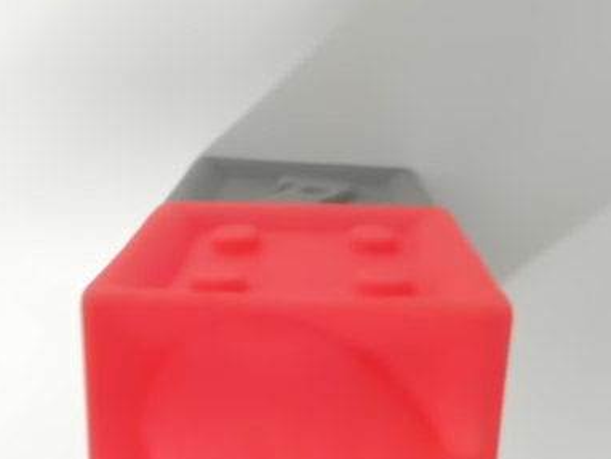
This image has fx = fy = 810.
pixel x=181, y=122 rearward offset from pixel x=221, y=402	9.8 cm.
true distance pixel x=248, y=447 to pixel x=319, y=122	11.1 cm.
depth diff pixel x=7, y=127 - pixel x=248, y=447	9.7 cm.
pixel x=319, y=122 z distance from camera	20.1 cm.
